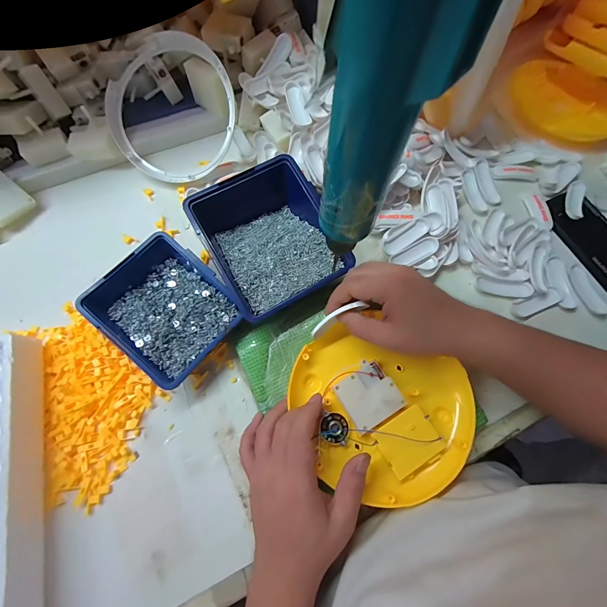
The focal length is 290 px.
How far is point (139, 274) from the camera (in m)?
0.300
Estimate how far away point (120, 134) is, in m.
0.406
